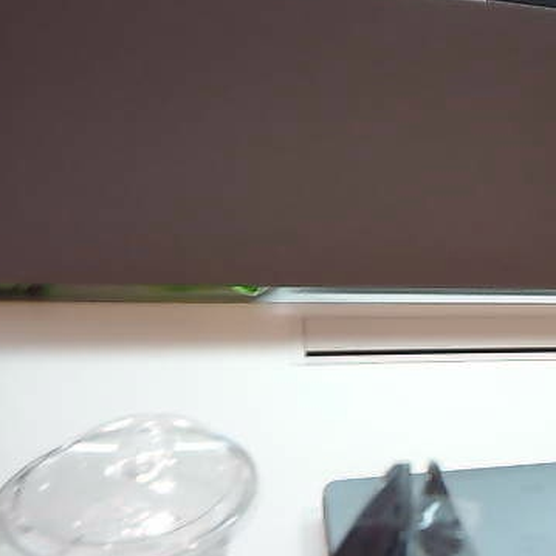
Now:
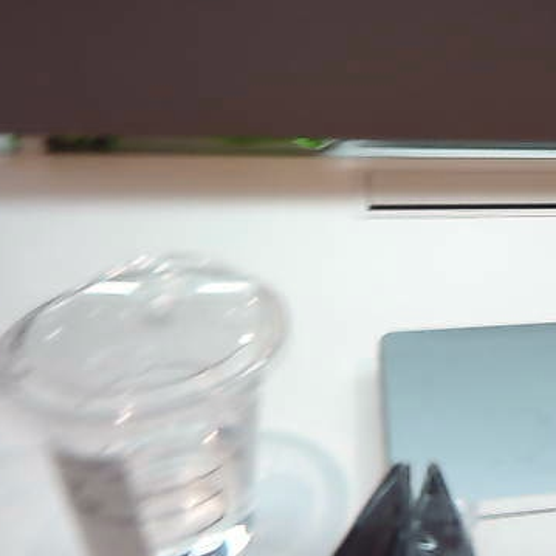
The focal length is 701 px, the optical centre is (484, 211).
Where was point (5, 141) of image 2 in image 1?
out of view
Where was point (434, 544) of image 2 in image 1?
on the gripper
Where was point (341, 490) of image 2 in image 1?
out of view
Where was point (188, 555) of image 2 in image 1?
out of view
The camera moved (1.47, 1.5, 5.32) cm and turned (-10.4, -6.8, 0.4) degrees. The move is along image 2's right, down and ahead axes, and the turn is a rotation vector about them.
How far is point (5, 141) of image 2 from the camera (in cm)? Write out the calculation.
Match in image 1: out of view, so can't triangulate
Depth ~ 67.0 cm
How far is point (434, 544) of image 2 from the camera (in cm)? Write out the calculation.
Match in image 1: it moves with the camera, so can't triangulate
Depth ~ 8.1 cm
